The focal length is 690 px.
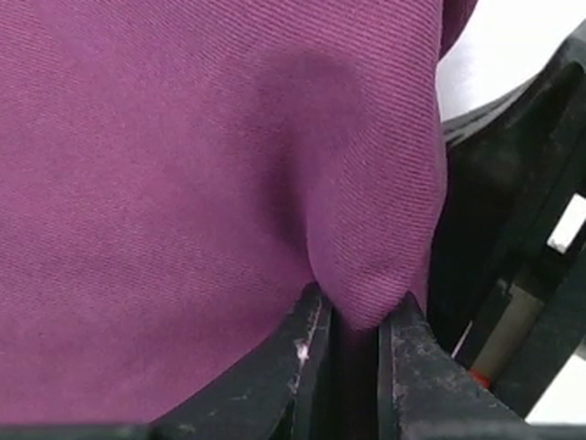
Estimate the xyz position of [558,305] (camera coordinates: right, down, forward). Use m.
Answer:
(0.053, 0.017, 0.130)

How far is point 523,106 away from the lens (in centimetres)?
13.0

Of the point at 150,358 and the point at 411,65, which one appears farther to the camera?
the point at 150,358

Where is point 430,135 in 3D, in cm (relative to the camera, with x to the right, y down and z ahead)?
(2.4, -1.5, 11.8)

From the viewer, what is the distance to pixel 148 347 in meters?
0.163

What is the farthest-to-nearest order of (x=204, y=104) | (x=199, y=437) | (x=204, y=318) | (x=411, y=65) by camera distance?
(x=204, y=318)
(x=204, y=104)
(x=411, y=65)
(x=199, y=437)

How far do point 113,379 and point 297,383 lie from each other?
87mm

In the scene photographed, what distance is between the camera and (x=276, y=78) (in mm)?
127

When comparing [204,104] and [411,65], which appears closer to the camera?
[411,65]

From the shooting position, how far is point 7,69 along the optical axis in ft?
0.480

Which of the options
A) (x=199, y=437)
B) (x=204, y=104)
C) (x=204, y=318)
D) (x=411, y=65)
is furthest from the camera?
(x=204, y=318)

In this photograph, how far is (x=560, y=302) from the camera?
13.0 centimetres

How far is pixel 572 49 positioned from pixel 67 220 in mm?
110

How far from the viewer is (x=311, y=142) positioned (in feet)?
0.425

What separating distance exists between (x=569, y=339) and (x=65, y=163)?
11.1 centimetres

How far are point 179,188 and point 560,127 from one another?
7.8 cm

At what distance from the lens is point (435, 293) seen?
6.27 inches

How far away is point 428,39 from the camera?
11.4cm

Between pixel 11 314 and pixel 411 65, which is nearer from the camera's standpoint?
pixel 411 65

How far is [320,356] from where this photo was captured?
107 millimetres

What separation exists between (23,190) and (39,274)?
19 mm

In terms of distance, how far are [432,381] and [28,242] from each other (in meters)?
0.103

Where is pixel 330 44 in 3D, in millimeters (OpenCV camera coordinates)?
(7, -30, 118)
